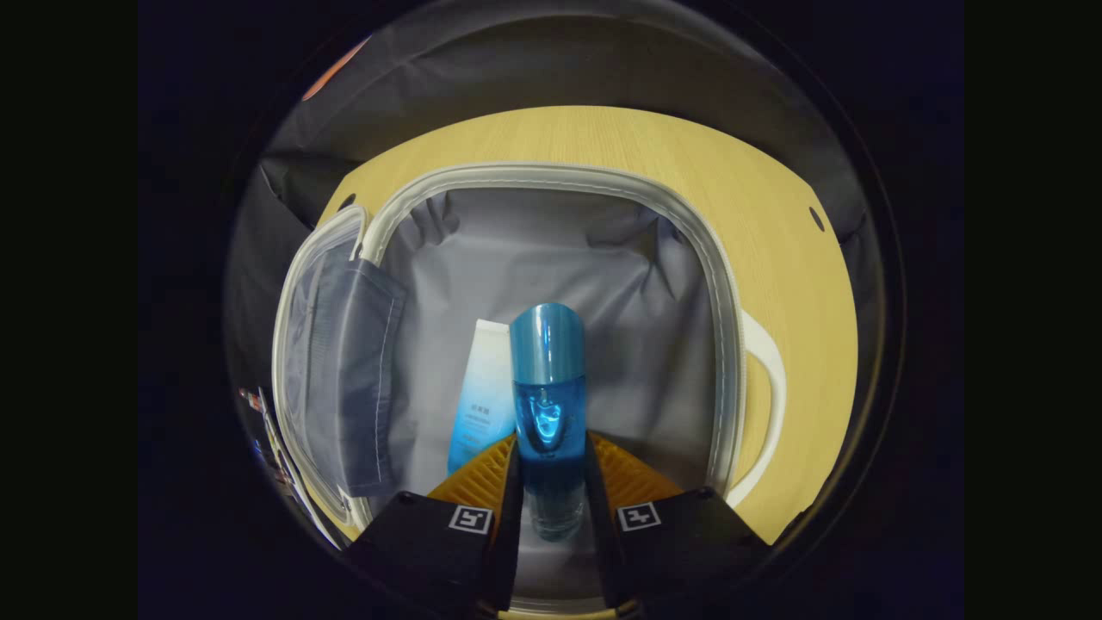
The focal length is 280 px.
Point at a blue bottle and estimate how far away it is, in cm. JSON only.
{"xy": [545, 330], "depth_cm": 11.1}
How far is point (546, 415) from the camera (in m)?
0.12
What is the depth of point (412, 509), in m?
0.07
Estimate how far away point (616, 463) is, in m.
0.10
